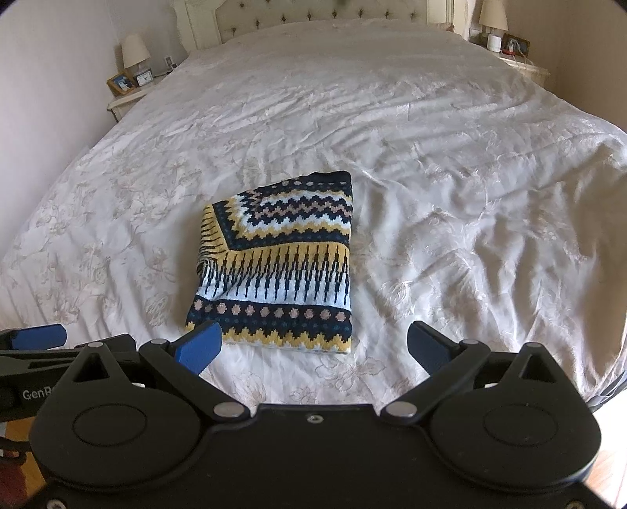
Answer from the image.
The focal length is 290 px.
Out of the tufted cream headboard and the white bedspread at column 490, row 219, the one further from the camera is the tufted cream headboard.
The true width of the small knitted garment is 200 millimeters.
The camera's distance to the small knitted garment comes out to 366 millimeters.
